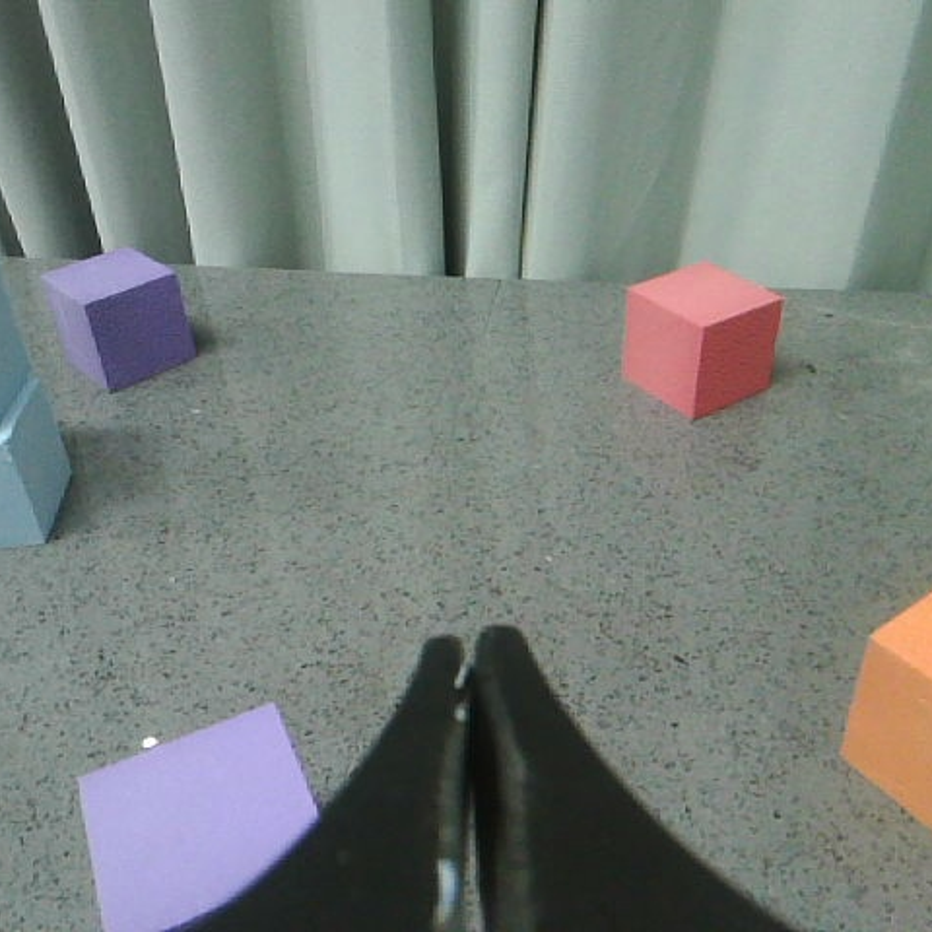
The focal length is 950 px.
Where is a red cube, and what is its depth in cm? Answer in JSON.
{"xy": [701, 325], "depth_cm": 50.6}
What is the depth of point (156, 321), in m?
0.584
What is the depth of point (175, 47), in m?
0.646
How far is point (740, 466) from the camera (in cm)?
50.1
